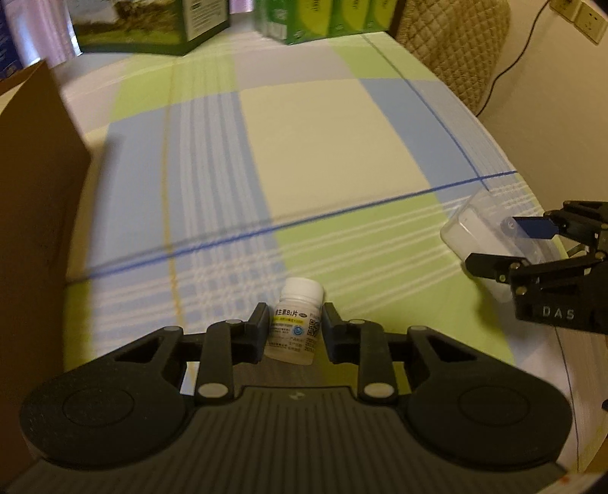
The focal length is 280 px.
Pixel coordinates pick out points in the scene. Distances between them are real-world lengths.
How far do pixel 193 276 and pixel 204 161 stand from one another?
0.10m

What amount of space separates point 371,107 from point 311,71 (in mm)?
90

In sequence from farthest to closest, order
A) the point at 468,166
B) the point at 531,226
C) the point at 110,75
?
1. the point at 110,75
2. the point at 468,166
3. the point at 531,226

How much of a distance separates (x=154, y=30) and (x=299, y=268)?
0.37 meters

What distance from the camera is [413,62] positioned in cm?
35.1

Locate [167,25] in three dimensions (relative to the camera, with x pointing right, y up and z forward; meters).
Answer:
(-0.168, 0.278, 0.259)

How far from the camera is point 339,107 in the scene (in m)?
0.27

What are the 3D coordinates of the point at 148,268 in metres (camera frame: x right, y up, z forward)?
(-0.103, -0.019, 0.177)

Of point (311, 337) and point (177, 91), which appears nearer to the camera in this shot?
point (311, 337)

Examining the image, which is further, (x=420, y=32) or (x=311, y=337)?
(x=420, y=32)

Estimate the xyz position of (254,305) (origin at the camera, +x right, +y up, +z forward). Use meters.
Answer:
(-0.027, -0.041, 0.174)

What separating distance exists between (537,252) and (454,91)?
2.209 ft

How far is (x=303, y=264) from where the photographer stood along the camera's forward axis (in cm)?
19.0

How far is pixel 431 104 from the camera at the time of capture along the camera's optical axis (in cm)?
29.9

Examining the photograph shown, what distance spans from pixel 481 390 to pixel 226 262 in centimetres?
16.4

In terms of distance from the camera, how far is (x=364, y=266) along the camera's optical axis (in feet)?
0.63

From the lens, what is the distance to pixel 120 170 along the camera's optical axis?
211mm

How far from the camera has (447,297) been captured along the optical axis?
0.613ft

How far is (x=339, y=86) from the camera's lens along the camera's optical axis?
0.29 m

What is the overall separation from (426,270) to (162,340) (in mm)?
181

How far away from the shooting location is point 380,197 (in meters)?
0.22

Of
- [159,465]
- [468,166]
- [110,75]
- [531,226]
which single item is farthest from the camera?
[110,75]
